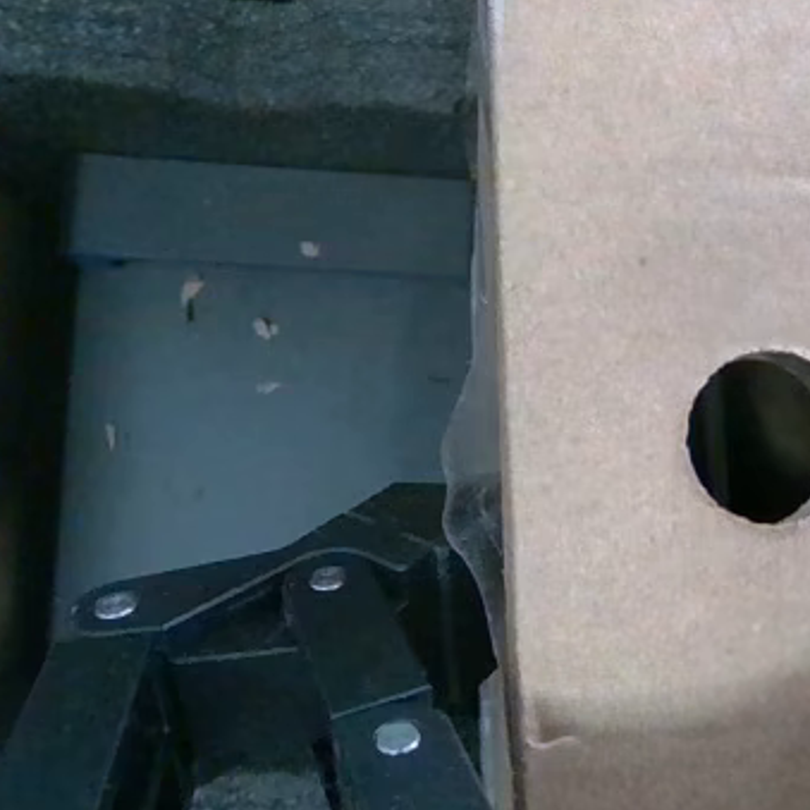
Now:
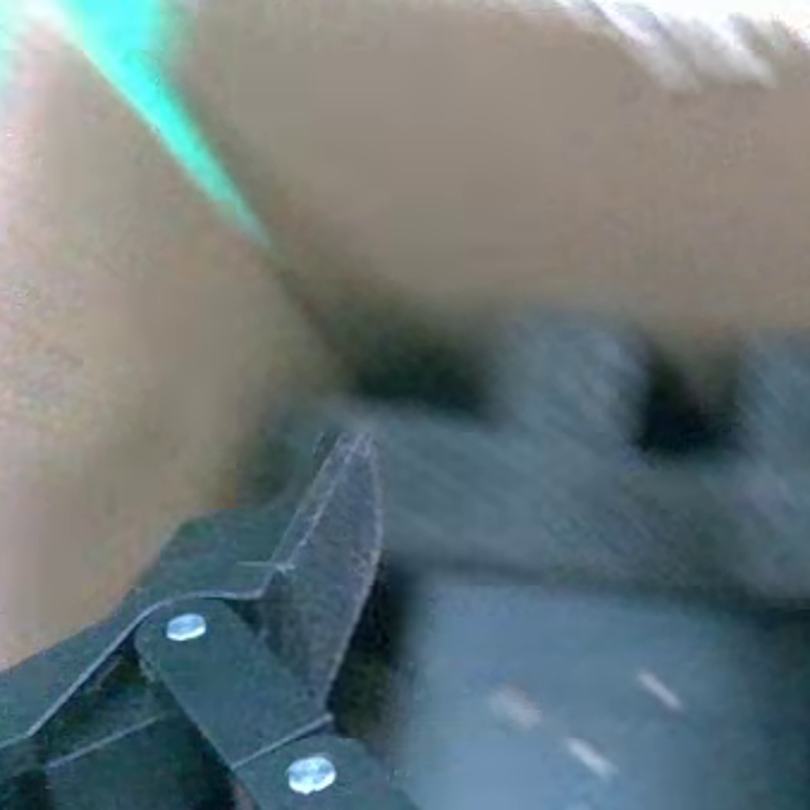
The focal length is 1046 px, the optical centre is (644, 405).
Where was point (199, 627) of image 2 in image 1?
on the gripper
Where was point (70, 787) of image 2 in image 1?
on the gripper
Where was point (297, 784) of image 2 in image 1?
on the gripper
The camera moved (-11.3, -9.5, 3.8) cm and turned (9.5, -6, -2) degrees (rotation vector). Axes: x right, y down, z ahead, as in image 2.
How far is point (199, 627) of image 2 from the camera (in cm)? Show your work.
In image 1: it moves with the camera, so can't triangulate
Estimated depth ~ 10.1 cm
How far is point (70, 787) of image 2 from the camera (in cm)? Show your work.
In image 1: it moves with the camera, so can't triangulate
Estimated depth ~ 9.1 cm
